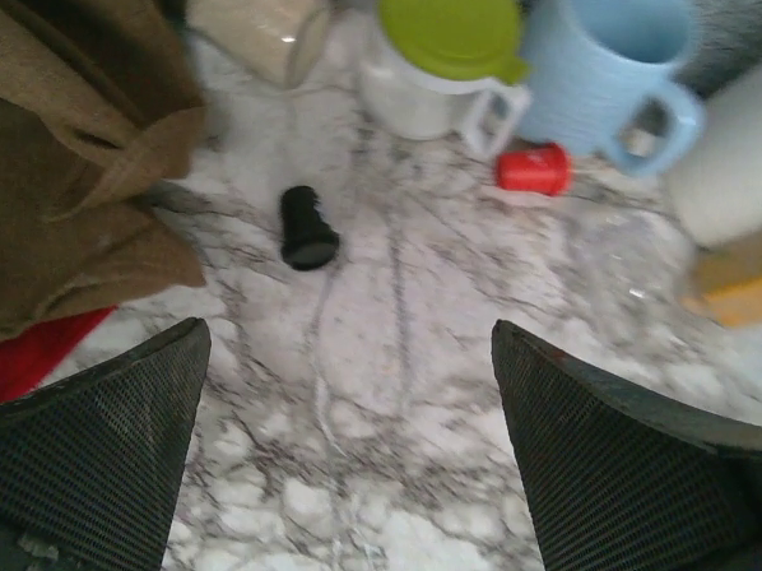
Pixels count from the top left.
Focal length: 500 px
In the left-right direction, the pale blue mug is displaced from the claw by 182mm right.
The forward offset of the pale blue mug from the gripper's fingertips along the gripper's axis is 258mm.
